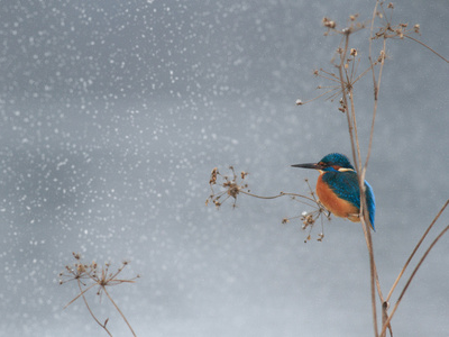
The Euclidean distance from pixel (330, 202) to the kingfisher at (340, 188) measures 2.7 centimetres.
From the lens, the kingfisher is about 97.2 centimetres away.
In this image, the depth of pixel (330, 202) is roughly 95.9 centimetres.
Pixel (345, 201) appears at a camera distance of 95.5 centimetres.
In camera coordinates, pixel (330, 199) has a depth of 96.4 centimetres.
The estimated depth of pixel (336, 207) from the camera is 95.1 centimetres.
